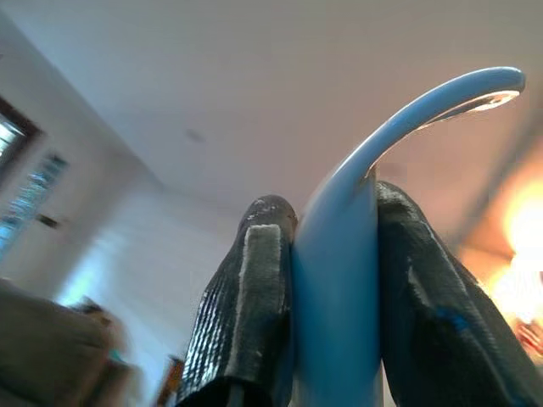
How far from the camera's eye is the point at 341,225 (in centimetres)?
6.9

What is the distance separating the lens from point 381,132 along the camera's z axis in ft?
0.25

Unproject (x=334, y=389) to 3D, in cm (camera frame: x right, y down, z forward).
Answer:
(1.3, 3.9, 7.0)

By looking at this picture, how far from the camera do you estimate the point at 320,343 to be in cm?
7.0

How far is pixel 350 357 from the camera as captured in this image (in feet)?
0.23

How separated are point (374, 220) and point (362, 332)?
23mm

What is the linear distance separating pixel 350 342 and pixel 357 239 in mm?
21

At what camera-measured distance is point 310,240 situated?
70 millimetres

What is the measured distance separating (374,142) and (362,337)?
4.2 centimetres

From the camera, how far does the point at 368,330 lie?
0.225 feet

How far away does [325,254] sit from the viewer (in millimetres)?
69

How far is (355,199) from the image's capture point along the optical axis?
0.229 ft

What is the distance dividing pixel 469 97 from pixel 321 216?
0.122 ft

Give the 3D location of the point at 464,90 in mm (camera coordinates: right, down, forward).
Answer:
(39, -22, 69)

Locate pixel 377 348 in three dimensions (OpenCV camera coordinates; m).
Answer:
(0.021, 0.030, 0.069)

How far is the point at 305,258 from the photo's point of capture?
0.07 metres
